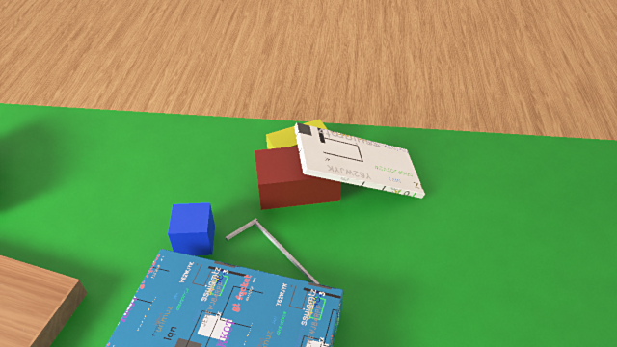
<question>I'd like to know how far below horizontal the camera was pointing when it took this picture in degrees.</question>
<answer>46</answer>
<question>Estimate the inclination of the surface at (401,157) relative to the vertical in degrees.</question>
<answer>66</answer>
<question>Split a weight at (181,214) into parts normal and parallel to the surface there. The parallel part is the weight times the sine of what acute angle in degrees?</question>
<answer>0</answer>
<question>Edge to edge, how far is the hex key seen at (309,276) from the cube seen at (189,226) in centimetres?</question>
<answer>0.9</answer>
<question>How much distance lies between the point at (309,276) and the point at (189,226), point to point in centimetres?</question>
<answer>9.9</answer>
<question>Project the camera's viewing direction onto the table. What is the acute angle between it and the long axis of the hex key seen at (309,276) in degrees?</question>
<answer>40</answer>
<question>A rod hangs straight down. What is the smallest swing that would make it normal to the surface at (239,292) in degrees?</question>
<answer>0</answer>
